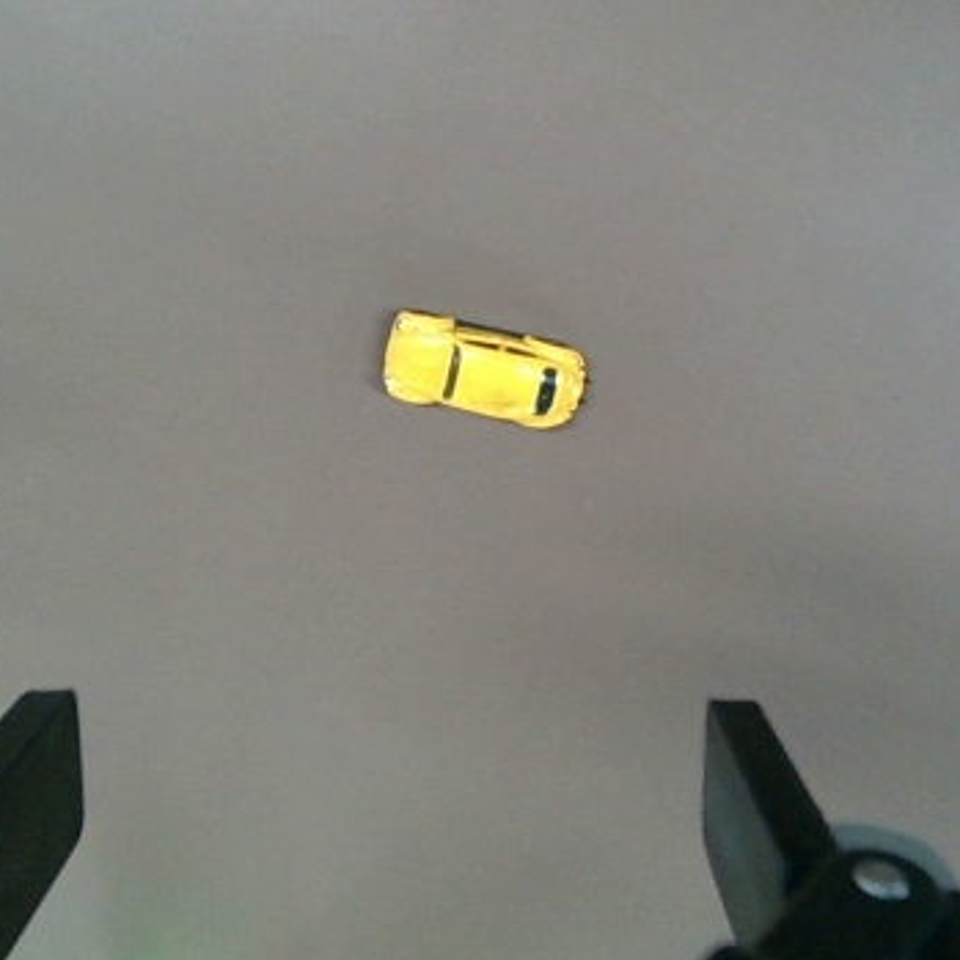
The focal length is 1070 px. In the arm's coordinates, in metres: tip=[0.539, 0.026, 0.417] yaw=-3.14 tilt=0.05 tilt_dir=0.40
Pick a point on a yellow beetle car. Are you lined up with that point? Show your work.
Yellow beetle car: at (515, 378)
Where the gripper would land: (475, 347)
Offset right in the picture ≈ 0.021 m
Offset up in the picture ≈ -0.015 m
Picture right, in the arm's axes = (cos(yaw), sin(yaw)) = (cos(-3.14), sin(-3.14)) = (-1.000, -0.002)
Picture up, in the arm's axes = (-sin(yaw), cos(yaw)) = (0.002, -1.000)
Move = offset right × picture right + offset up × picture up = 0.021 × (-1.000, -0.002) + (-0.015) × (0.002, -1.000) = (-0.021, 0.015) m
Target = tip + move = (0.539, 0.026) + (-0.021, 0.015) = (0.518, 0.041) m
Length of the move = √((-0.021)² + 0.015²) = 0.026 m
Lined up (within 0.02 m)? 0.026 ≥ 0.02, so no
